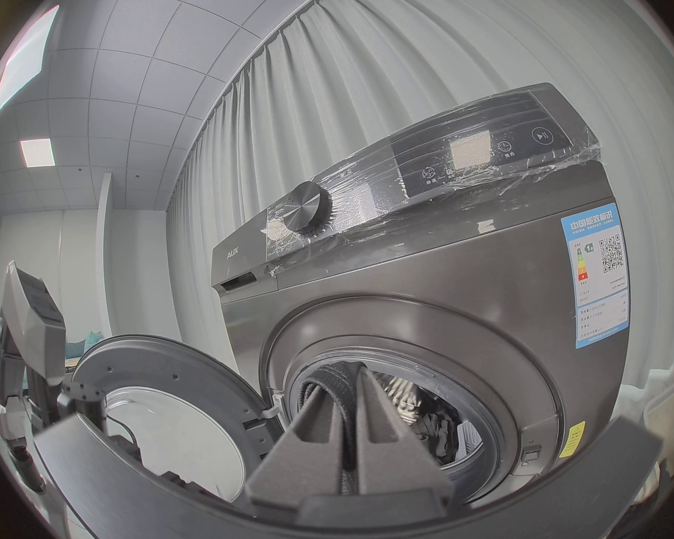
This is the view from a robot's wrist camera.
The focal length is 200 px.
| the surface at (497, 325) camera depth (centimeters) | 13 |
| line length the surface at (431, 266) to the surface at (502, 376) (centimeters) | 13 |
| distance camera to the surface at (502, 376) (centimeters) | 13 |
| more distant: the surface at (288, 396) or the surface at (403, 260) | surface at (288, 396) |
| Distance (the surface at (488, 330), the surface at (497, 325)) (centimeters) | 1 |
